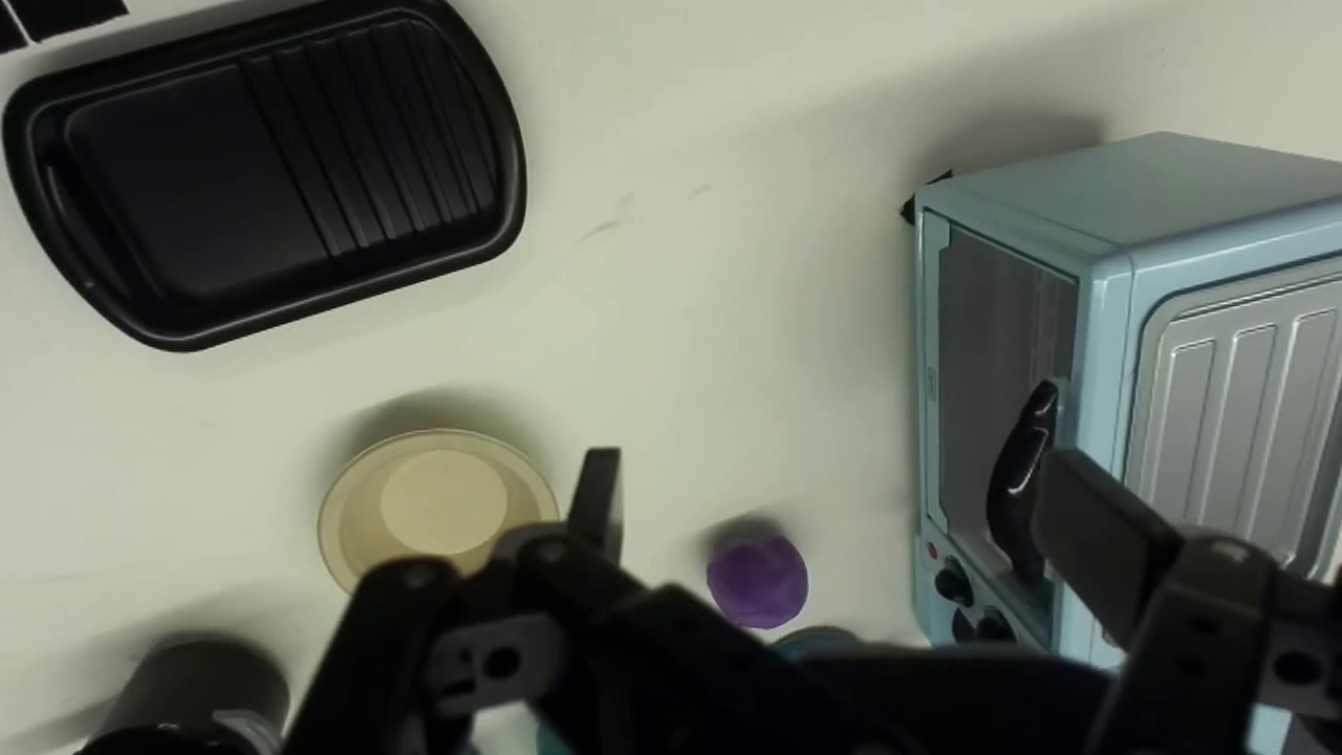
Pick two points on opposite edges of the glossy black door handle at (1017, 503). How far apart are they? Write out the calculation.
Real size ≈ 10.1 cm
Endpoints: (1011, 567), (1027, 401)
Apparent size = sqrt((1027 - 1011)^2 + (567 - 401)^2) = 167 px
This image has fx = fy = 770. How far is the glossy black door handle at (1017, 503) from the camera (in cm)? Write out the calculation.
Distance from the camera = focal length * real size / apparent size = 770 * 10.1 / 167 = 46.6 cm
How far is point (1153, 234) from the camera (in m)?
0.380
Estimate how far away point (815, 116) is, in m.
0.501
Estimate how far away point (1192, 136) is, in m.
0.516
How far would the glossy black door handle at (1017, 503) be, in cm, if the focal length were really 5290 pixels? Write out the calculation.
Distance from the camera = focal length * real size / apparent size = 5290 * 10.1 / 167 = 319.9 cm
